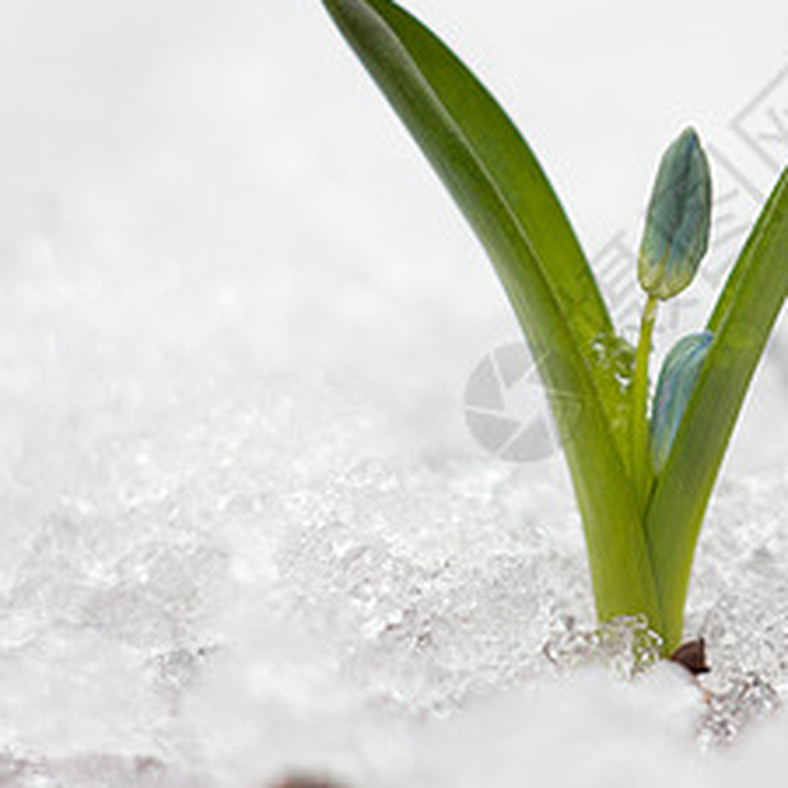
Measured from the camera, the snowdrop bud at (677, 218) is 0.22 m away.
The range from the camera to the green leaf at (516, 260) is 0.21 m.
